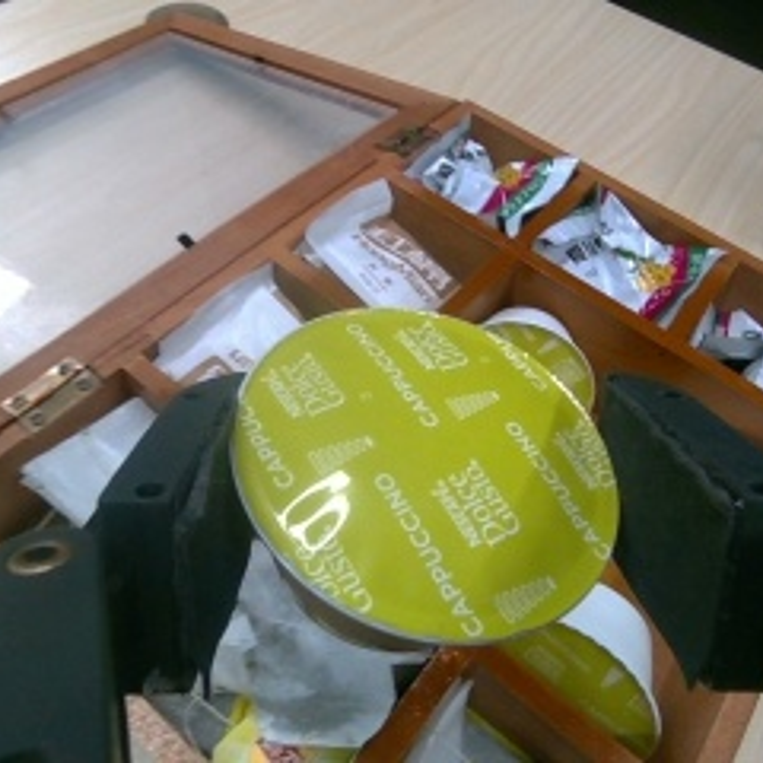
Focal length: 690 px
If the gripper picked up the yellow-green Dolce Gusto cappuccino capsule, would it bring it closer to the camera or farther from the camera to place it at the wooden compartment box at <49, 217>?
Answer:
farther
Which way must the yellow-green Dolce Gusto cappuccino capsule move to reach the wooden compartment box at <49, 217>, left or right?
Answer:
left
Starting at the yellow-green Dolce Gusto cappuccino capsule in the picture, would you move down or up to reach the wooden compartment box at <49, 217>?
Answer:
up
